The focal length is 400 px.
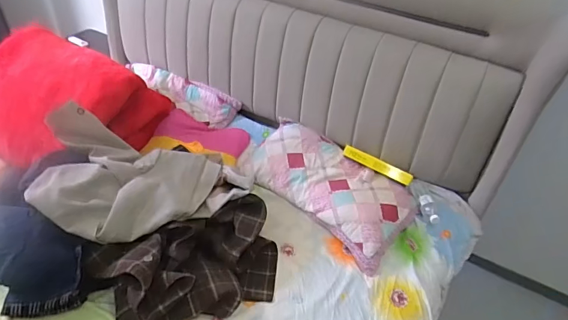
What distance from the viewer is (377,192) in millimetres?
1423

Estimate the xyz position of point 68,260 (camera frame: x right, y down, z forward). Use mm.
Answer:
(-604, 281, 1125)

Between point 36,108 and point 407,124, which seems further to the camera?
point 407,124

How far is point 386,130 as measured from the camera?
1563 mm

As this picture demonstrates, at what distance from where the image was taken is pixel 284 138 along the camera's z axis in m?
1.63

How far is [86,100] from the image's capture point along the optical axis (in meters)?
1.34

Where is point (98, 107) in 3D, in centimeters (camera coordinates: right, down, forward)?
(-64.2, -18.2, 139.0)

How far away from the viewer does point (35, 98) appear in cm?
133.7

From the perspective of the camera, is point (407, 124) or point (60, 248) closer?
point (60, 248)

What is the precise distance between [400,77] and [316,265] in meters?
0.73

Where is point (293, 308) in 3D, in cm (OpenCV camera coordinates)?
(2.7, 43.4, 117.5)

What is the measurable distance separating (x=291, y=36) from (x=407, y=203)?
2.541 feet

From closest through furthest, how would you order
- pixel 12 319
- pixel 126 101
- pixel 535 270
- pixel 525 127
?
pixel 12 319
pixel 525 127
pixel 126 101
pixel 535 270

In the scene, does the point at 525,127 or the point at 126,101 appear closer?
the point at 525,127

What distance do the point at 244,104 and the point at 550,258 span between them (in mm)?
1492

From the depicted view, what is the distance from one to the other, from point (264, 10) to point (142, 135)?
70.1cm

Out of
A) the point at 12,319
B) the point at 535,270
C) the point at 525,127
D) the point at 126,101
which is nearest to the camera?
the point at 12,319

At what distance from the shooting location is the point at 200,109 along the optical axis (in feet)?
5.99

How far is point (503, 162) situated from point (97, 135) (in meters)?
1.42

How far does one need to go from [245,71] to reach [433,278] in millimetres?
1103

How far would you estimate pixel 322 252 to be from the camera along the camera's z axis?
4.361 feet

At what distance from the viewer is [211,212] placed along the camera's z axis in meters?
1.31

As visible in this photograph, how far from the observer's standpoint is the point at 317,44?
5.076 feet
